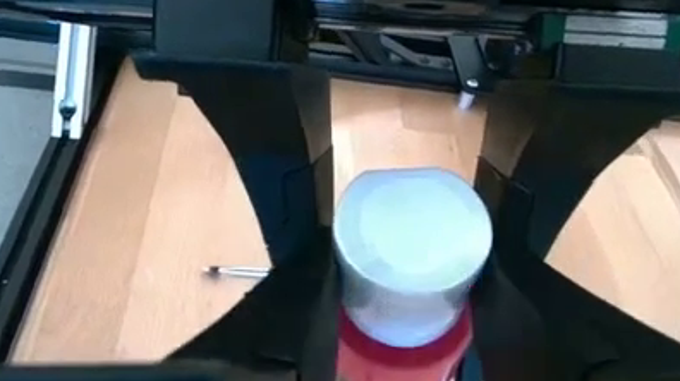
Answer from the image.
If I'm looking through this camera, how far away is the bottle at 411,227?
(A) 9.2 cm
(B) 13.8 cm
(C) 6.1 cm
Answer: A
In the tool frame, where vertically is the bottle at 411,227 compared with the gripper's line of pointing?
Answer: 1.3 cm up
